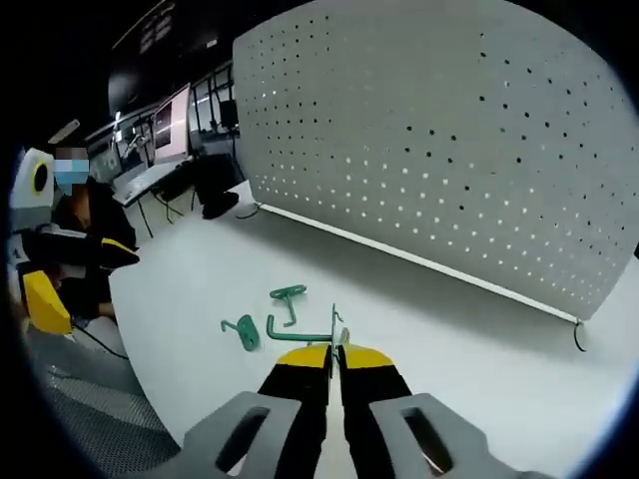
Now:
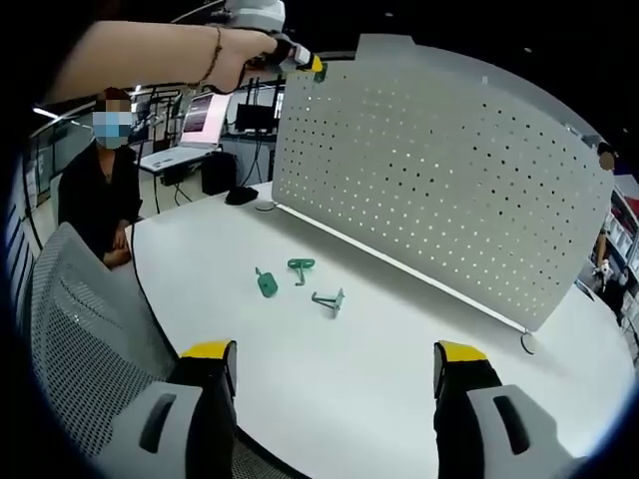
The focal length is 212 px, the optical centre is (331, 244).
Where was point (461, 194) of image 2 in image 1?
[499, 155]
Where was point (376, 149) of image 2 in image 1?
[362, 108]
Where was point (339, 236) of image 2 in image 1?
[340, 232]
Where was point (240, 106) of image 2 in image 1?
[221, 104]
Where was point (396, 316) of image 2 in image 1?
[427, 347]
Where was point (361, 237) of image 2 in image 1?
[370, 231]
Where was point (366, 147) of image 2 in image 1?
[348, 109]
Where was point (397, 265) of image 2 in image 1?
[421, 262]
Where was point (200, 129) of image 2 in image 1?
[168, 142]
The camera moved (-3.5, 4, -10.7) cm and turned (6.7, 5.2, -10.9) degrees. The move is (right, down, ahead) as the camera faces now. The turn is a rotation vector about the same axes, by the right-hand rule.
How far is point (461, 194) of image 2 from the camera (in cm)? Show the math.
Same point in image 1: (499, 155)
Lens distortion: too large to triangulate
Depth by eye ≈ 28.4 cm
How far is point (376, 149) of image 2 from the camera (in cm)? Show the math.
Same point in image 1: (362, 108)
Lens distortion: too large to triangulate
Depth by eye ≈ 34.0 cm
